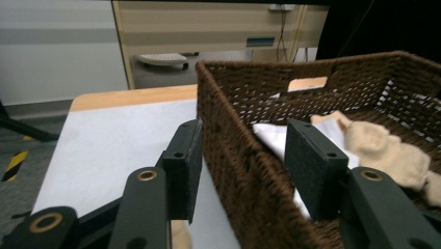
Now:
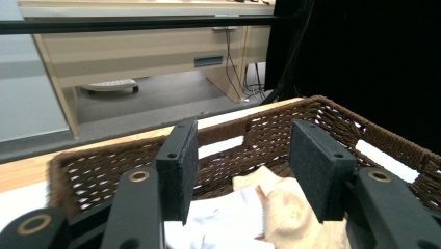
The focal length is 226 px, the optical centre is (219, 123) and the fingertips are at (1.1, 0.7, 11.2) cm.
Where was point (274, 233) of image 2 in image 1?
[357, 150]
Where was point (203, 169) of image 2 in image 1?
[290, 101]
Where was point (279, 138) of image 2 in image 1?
[356, 87]
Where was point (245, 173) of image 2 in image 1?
[322, 115]
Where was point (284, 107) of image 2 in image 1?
[366, 57]
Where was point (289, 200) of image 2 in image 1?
[369, 130]
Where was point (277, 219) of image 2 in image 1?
[360, 140]
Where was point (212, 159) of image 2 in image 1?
[299, 94]
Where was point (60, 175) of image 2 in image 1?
[210, 75]
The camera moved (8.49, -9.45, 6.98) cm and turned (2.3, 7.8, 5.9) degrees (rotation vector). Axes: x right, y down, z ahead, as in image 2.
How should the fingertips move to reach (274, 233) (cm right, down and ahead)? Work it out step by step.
In image 1: (357, 150)
Lens distortion: small
With the camera's turn undone = (357, 150) rotated by (-2.3, -7.8, -5.9) degrees = (321, 145)
Shift in y = 145 - 233 = -88 px
Pixels from centre = 145 - 123 = 22 px
Depth = (focal length × move down - pixels from centre × move ahead) / shift = (226 × (-9.45) - 22 × 6.98) / (-88) = (-2135.7 - 153.56) / (-88) = -2289.26 / (-88) = 26.0 cm
Right of the camera = (x - centre x) × depth / focal length = (274 - 219) × 26.0 / 226 = 6.3 cm
Down from the camera = (y - centre y) × depth / focal length = (233 - 123) × 26.0 / 226 = 12.7 cm
Offset = (right, down, depth) - fingertips = (6.3, 12.7, 26.0) - (1.1, 0.7, 11.2) = (5.2, 12.0, 14.8) cm
Between the fingers? no
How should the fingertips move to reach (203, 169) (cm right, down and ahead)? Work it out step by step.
In image 1: (290, 101)
Lens distortion: small
With the camera's turn undone = (290, 101) rotated by (-2.3, -7.8, -5.9) degrees = (255, 105)
Shift in y = 105 - 169 = -64 px
Pixels from centre = 105 - 123 = -18 px
Depth = (focal length × move down - pixels from centre × move ahead) / shift = (226 × (-9.45) - (-18) × 6.98) / (-64) = (-2135.7 - (-125.64)) / (-64) = -2010.06 / (-64) = 31.4 cm
Right of the camera = (x - centre x) × depth / focal length = (203 - 219) × 31.4 / 226 = -2.2 cm
Down from the camera = (y - centre y) × depth / focal length = (169 - 123) × 31.4 / 226 = 6.4 cm
Offset = (right, down, depth) - fingertips = (-2.2, 6.4, 31.4) - (1.1, 0.7, 11.2) = (-3.3, 5.7, 20.2) cm
Between the fingers? no
